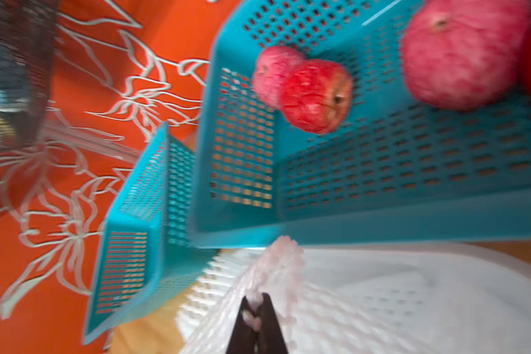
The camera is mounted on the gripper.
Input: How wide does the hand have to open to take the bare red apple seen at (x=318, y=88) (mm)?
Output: 68 millimetres
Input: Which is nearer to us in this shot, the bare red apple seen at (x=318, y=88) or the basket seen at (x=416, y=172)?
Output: the basket
